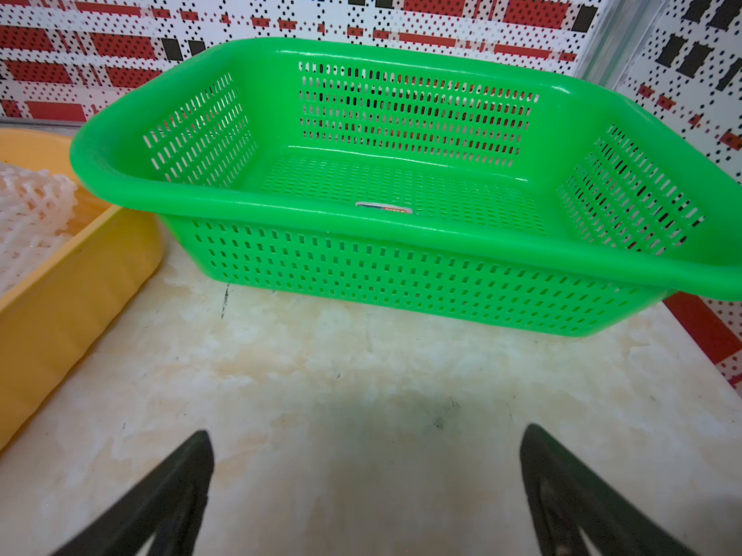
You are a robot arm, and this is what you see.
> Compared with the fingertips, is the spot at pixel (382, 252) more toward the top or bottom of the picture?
Top.
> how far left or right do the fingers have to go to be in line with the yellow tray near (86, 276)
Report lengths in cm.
Left by 14.6 cm.
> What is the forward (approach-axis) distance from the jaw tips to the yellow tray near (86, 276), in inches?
Approximately 3.3 in.
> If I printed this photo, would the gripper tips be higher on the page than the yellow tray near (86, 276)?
No.
